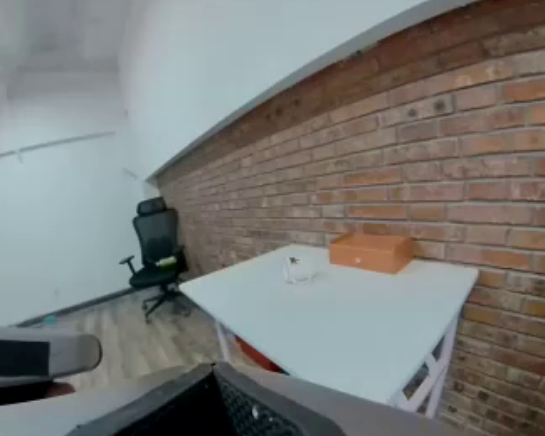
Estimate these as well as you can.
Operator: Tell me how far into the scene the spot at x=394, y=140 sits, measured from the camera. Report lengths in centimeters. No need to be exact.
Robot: 78 centimeters
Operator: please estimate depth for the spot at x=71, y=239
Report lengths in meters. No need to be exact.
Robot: 2.34 meters
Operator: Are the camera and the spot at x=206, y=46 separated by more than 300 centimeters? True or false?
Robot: False
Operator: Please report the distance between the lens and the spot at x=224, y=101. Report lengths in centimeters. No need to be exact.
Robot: 117 centimeters
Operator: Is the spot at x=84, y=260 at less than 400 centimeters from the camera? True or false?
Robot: True
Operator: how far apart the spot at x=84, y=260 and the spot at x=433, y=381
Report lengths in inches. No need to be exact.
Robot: 126 inches
